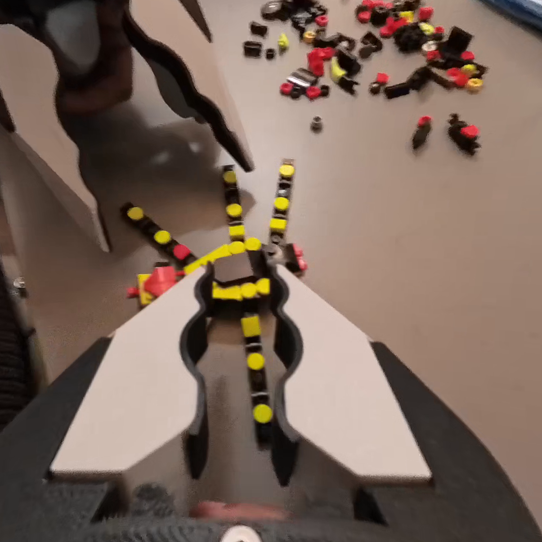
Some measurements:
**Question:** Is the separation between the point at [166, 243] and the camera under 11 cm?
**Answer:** no

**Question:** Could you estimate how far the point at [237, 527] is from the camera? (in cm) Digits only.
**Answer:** 5.0

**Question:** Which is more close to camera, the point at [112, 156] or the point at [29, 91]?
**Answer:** point at [29, 91]

